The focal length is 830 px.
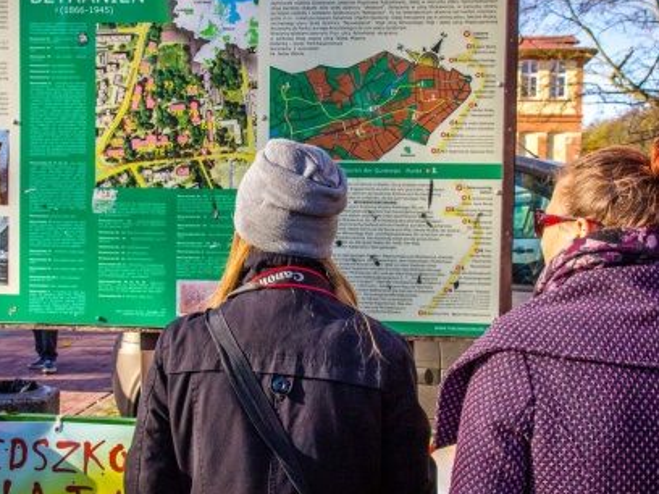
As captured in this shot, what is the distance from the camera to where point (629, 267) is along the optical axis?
170 cm

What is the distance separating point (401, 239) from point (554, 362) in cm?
185

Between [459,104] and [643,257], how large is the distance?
73.3 inches

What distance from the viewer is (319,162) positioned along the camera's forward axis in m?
2.03

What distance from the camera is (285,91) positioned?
3.46m

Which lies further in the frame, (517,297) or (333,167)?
(517,297)

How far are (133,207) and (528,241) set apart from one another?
381 centimetres

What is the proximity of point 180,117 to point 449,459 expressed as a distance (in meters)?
1.79

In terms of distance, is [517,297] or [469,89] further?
[517,297]

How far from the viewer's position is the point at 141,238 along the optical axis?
11.5 ft

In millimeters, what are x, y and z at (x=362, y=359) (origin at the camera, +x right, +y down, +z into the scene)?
(73, 249, 1844)

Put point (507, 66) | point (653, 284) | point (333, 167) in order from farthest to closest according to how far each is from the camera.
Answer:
point (507, 66) → point (333, 167) → point (653, 284)

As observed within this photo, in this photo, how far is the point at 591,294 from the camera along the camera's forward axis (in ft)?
5.63

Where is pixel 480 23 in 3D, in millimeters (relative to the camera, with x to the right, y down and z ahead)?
(618, -919, 3439)

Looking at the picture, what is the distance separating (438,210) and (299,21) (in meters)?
0.98

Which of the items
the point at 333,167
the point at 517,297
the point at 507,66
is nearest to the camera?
the point at 333,167

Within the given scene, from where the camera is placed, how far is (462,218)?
3.47m

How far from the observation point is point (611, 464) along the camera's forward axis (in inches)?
62.5

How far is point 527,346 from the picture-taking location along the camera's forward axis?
5.42 feet

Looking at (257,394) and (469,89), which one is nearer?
(257,394)

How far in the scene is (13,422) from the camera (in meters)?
3.21

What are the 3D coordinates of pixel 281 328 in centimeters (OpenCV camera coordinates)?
(-11, 18, 186)

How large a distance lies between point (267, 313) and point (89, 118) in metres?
1.96
